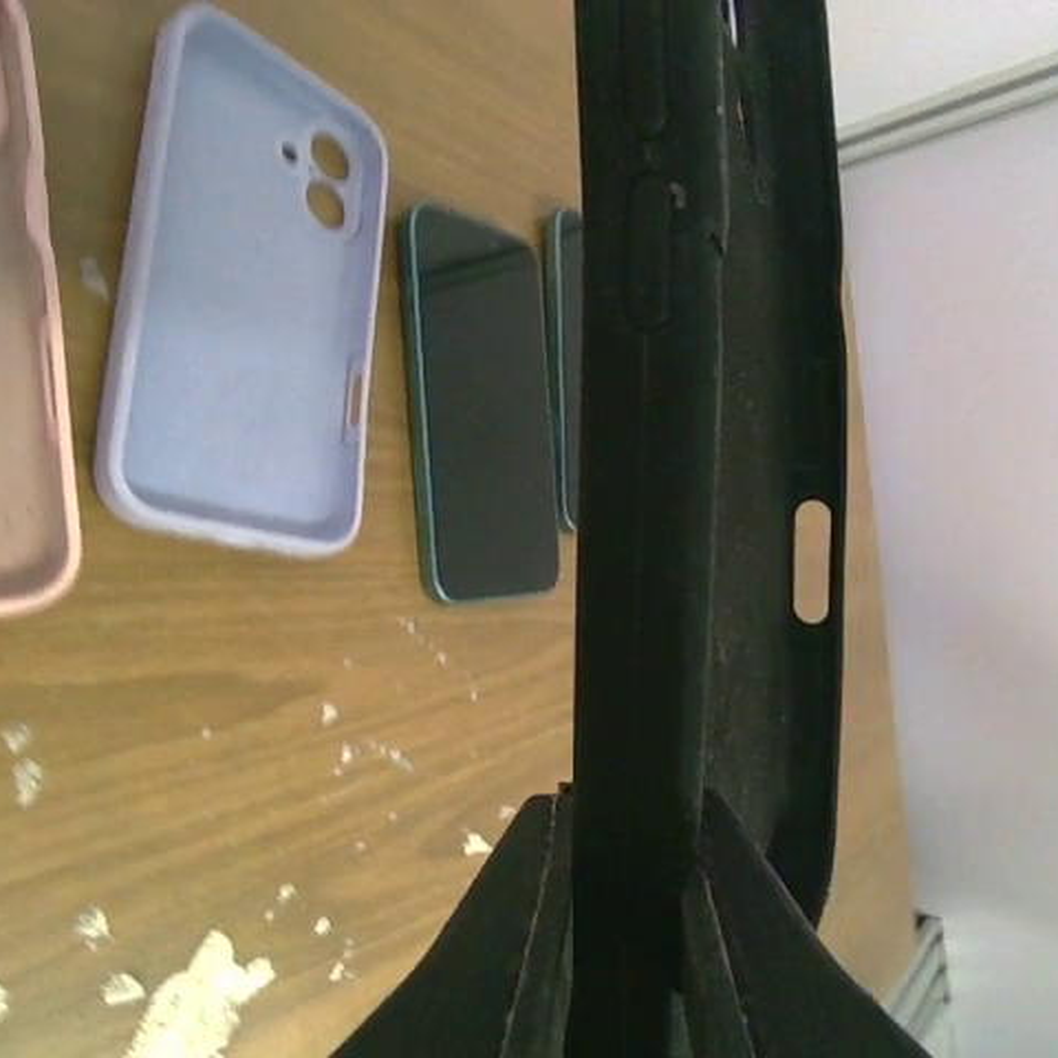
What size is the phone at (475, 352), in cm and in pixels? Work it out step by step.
True span ≈ 14.6 cm
Opposite edges: (466, 216), (493, 598)
Span in pixels = √((493 − 466)² + (598 − 216)²) = 383 px
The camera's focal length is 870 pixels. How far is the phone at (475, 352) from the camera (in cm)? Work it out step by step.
Distance from the camera = focal length × true span ÷ span in pixels = 870 × 14.6 ÷ 383 = 33.2 cm
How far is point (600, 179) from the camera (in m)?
0.068
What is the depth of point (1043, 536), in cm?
73.7
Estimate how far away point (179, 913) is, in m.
0.223
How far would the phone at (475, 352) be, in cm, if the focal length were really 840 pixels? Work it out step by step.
Distance from the camera = focal length × true span ÷ span in pixels = 840 × 14.6 ÷ 383 = 32.0 cm
